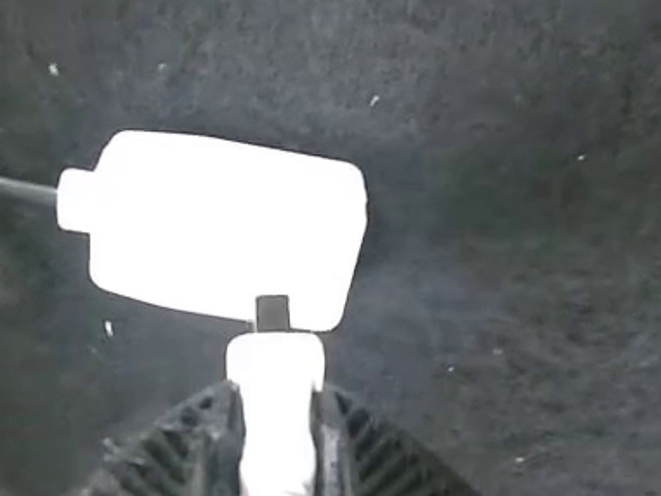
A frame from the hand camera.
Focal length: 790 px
**the depth at the white outlet socket at pixel (x=219, y=231)? Round it. Reply in plain English.**
Somewhere near 15 cm.

**Tell which is farther away: the spot at (x=162, y=293) or the small white plug at pixel (x=276, y=373). Reply in plain English.**
The spot at (x=162, y=293) sits farther back.

**The spot at (x=268, y=448) vs the spot at (x=582, y=385), which is nearer the lens? Reply in plain English.**
Pretty sure it's the spot at (x=268, y=448).

**Estimate depth: the spot at (x=635, y=292). Round it. Reply in plain English.**
17 cm, roughly.

**How far back from the lens is the spot at (x=287, y=172)? Round it. Reply in plain English.**
About 15 cm.

